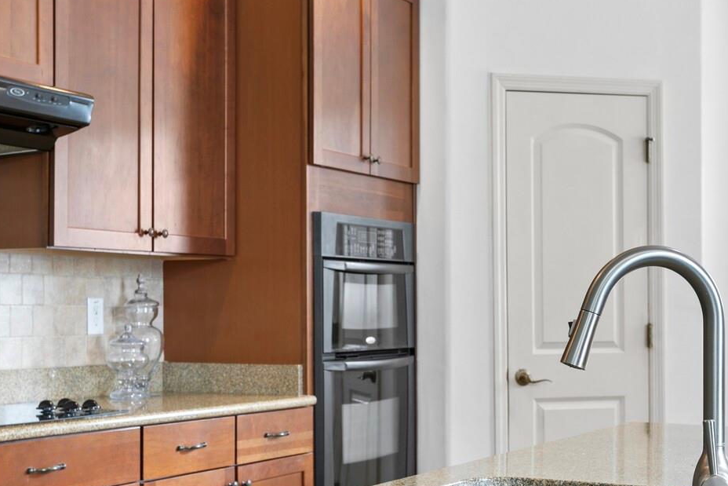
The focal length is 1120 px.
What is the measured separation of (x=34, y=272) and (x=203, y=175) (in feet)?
2.16

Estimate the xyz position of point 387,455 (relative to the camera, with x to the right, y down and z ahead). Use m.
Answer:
(0.09, 0.80, 4.16)

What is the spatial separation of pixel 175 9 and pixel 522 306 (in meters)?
1.79

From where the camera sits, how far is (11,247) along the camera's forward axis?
3.31m

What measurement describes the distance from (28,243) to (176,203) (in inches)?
23.2

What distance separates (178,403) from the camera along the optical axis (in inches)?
135

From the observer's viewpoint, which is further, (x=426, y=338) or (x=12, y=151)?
(x=426, y=338)

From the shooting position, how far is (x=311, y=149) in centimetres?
387

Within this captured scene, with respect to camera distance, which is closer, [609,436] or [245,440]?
[609,436]

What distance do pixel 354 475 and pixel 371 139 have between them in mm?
1239

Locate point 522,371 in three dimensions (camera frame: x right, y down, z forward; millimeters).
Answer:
(634, 514, 4448)

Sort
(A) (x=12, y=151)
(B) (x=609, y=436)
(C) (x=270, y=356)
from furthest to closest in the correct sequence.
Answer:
(C) (x=270, y=356)
(A) (x=12, y=151)
(B) (x=609, y=436)

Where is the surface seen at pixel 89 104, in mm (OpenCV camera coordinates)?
(-762, -382, 3106)

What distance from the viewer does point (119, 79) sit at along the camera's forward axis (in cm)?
349

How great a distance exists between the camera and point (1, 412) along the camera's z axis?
10.1 ft

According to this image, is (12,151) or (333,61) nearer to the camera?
(12,151)

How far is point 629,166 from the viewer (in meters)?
4.62

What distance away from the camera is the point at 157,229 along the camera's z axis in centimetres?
362

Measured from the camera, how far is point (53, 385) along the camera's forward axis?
3612 mm

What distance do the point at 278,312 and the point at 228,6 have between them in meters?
1.11

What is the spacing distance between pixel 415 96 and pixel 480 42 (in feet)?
1.11

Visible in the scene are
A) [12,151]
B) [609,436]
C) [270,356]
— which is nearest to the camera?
[609,436]

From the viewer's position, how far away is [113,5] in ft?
11.4
